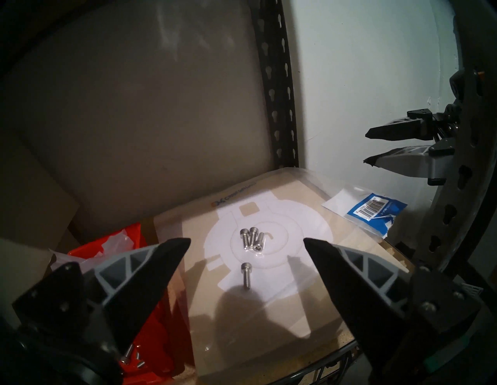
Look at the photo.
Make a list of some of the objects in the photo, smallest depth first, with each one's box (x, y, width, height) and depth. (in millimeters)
1. red plastic bin: [68, 223, 106, 162], 104 mm
2. flat cardboard package: [154, 168, 251, 216], 143 mm
3. clear plastic bag: [50, 229, 84, 45], 162 mm
4. silver metal screw: [241, 263, 11, 27], 169 mm
5. blue white plastic packet: [322, 186, 85, 53], 184 mm
6. silver metal screw: [253, 232, 12, 20], 188 mm
7. silver metal screw: [249, 227, 9, 22], 202 mm
8. silver metal screw: [240, 229, 10, 21], 206 mm

